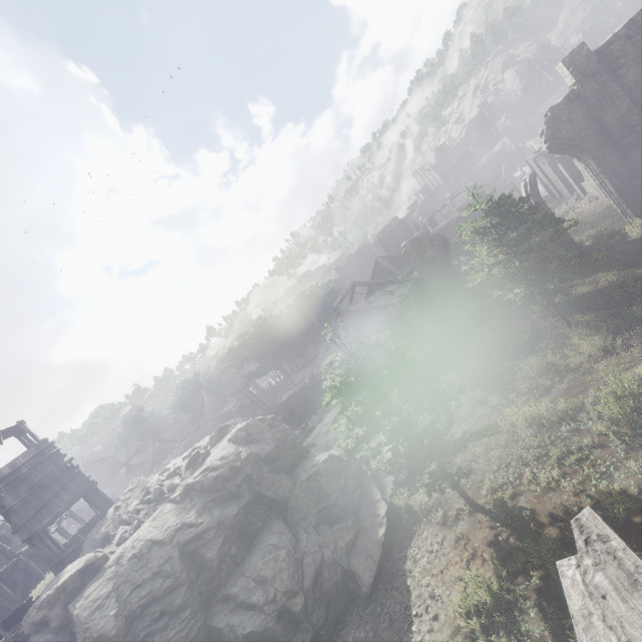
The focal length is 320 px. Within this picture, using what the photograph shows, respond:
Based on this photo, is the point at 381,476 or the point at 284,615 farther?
the point at 381,476

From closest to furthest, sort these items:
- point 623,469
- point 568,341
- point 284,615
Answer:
point 623,469
point 284,615
point 568,341

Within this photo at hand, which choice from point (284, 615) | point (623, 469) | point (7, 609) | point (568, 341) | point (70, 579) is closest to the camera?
point (623, 469)

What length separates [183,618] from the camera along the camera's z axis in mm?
11086

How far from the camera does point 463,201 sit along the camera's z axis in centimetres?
5181

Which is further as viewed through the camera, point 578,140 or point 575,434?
point 578,140

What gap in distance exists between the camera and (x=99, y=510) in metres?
21.7

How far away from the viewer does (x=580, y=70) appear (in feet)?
63.7

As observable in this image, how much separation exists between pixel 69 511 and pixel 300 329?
3184 centimetres

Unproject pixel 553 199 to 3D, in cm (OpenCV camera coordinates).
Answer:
(3185, -1672, 4403)

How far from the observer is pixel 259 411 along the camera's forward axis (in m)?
54.9

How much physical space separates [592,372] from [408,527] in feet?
32.0

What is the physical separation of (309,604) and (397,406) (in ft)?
23.9

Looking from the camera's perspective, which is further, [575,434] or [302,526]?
[302,526]

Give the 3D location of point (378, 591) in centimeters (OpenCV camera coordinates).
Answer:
(200, 936, 1111)

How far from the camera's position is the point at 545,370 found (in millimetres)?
15141

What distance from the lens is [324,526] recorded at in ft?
44.5

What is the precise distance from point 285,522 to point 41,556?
14473 millimetres

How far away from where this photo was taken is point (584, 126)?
20.4m

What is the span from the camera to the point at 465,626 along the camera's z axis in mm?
8469

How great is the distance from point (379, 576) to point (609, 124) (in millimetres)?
27653

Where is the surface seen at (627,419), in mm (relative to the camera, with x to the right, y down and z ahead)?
(9823, 3167, 10289)

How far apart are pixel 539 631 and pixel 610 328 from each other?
12.6 metres
